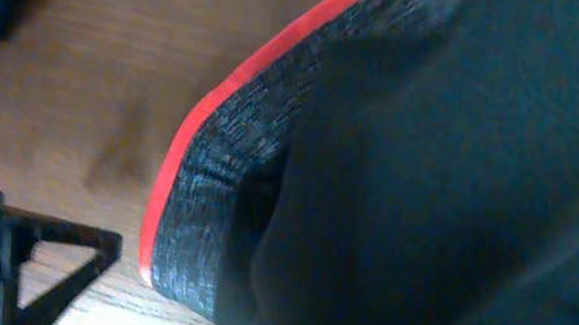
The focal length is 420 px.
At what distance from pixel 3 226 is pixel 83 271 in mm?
60

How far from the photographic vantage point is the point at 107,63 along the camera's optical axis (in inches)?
12.06

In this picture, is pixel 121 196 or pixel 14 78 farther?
pixel 14 78

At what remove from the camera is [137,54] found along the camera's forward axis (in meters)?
0.30

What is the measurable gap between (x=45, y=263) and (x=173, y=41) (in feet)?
0.58

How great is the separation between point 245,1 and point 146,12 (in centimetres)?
7.4

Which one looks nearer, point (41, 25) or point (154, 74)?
point (154, 74)

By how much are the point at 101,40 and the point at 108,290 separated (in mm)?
175

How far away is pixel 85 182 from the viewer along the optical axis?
0.30 meters

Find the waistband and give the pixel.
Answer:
(231,125)

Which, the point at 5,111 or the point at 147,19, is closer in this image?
the point at 147,19

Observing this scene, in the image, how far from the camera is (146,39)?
29.9cm

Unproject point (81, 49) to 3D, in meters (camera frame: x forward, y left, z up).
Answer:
(0.316, 0.149, 0.081)

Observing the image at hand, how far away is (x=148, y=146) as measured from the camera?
285 millimetres

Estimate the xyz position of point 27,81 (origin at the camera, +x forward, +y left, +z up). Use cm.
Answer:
(32.7, 19.4, 5.9)

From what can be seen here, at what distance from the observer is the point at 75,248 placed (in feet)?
0.95

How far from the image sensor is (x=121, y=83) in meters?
0.30

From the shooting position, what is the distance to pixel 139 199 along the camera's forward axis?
0.28m
